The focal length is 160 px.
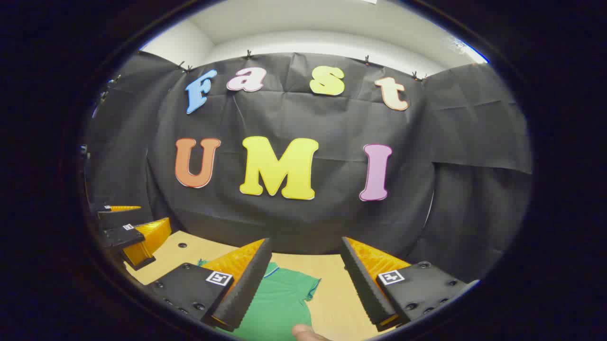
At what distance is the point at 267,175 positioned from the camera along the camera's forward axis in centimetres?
68.2

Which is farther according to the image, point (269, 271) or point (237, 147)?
point (237, 147)

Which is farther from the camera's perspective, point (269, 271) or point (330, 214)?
point (330, 214)

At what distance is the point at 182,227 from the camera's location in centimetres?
65.2

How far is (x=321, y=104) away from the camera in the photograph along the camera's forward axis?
699 mm

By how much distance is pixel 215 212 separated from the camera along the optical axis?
66.7 cm

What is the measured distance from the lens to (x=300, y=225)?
69.4 centimetres

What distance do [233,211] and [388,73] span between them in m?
1.373

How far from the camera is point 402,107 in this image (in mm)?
701

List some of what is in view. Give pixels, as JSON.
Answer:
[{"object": "shirt", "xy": [280, 302]}]

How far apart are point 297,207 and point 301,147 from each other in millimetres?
317

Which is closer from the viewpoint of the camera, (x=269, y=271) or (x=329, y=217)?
(x=269, y=271)

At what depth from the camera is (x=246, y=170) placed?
679mm

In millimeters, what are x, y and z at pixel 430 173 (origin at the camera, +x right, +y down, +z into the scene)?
(765, -7, 684)

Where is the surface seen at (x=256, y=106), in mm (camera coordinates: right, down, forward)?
(-242, -394, 677)

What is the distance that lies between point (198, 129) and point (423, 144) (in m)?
1.288

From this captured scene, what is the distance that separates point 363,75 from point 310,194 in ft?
2.919

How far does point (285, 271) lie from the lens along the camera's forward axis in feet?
1.775
